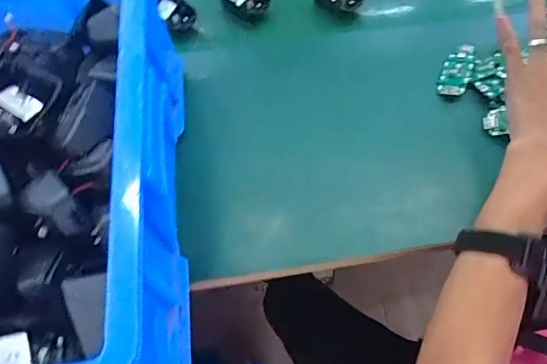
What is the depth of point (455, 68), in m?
0.518
